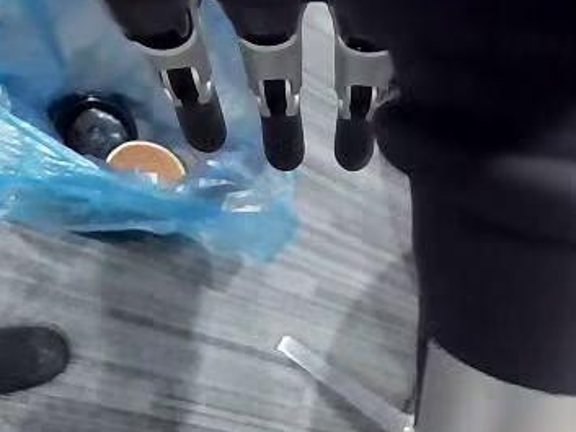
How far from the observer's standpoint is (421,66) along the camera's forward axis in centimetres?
6.0

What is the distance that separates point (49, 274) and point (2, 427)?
15.8 centimetres

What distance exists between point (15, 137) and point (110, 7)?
0.813ft

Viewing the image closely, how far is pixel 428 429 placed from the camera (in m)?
0.09

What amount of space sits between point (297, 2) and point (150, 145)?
1.585 ft

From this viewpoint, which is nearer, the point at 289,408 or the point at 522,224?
the point at 522,224

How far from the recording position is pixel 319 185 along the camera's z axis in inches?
28.38

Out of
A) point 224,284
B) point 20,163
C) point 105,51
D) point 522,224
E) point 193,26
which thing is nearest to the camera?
point 522,224

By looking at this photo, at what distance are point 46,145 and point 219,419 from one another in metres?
0.43

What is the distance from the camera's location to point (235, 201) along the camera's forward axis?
1.221 feet

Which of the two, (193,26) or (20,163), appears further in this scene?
(20,163)

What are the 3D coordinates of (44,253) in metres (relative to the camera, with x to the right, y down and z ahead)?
(-0.255, 0.041, 0.587)

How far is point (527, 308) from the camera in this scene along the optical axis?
0.199 ft

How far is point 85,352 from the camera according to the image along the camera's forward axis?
0.59m

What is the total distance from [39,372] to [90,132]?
252 mm

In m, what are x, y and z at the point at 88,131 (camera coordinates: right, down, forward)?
(-0.203, -0.088, 0.568)

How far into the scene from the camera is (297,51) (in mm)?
142

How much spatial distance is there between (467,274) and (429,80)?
0.03 m

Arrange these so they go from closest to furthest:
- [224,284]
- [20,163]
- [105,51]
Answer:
[20,163]
[105,51]
[224,284]

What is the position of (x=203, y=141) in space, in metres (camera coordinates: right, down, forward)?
(-0.028, -0.026, 0.178)

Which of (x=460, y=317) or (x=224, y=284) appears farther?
(x=224, y=284)

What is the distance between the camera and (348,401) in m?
0.69

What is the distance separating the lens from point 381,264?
74.1cm
